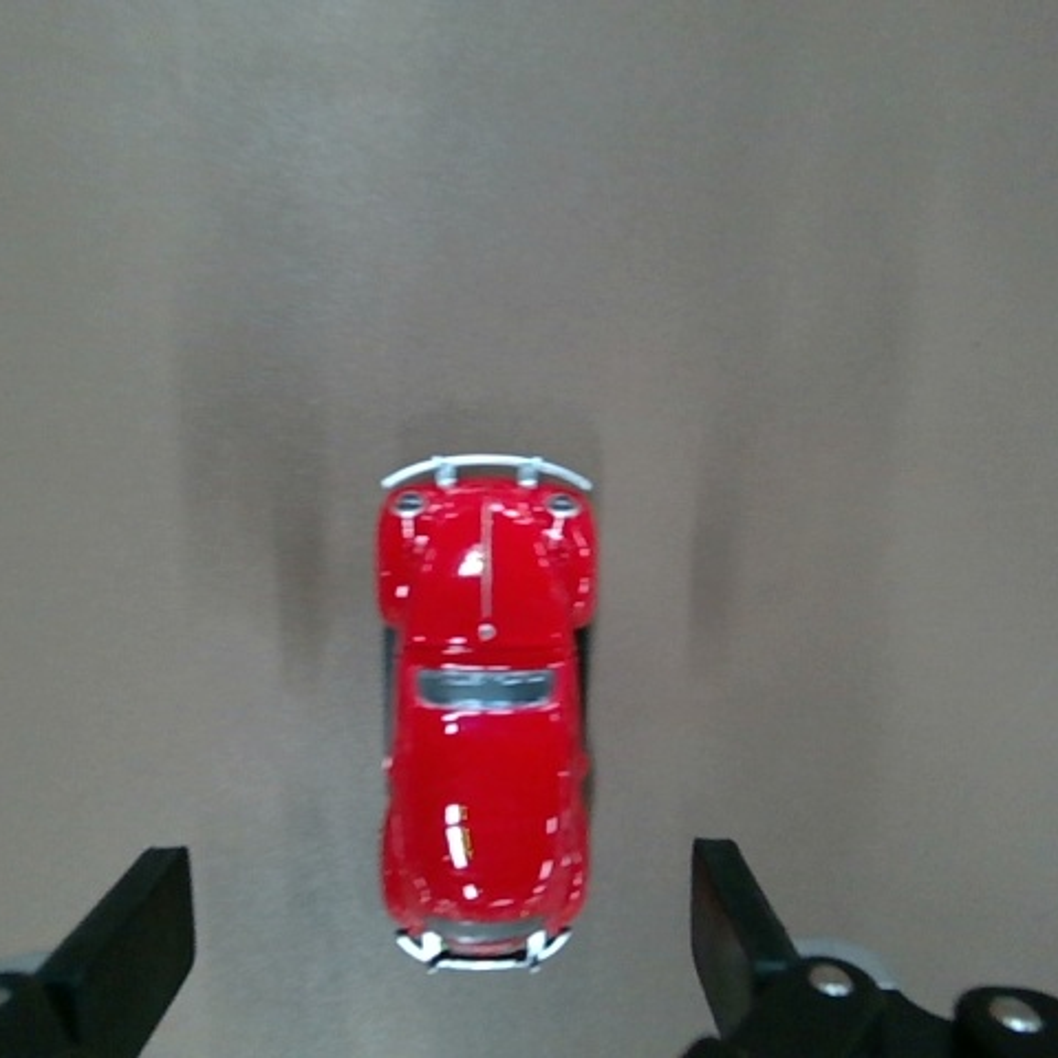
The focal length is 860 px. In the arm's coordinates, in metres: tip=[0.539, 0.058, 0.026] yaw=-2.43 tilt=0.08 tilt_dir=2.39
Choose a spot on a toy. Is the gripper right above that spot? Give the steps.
Toy: at (483, 728)
Where the gripper would land: (448, 851)
Error right in the picture ≈ 0.008 m
Error up in the picture ≈ 0.025 m
Picture right, in the arm's axes = (cos(yaw), sin(yaw)) = (cos(-2.43), sin(-2.43)) = (-0.757, -0.653)
Picture up, in the arm's axes = (-sin(yaw), cos(yaw)) = (0.653, -0.757)
Move = error right × picture right + error up × picture up = 0.008 × (-0.757, -0.653) + 0.025 × (0.653, -0.757) = (0.010, -0.024) m
Goal = tip + move = (0.539, 0.058) + (0.010, -0.024) = (0.549, 0.034) m
Length of the move = √(0.010² + (-0.024)²) = 0.026 m
Lined up (within 0.02 m)? 0.026 ≥ 0.02, so no
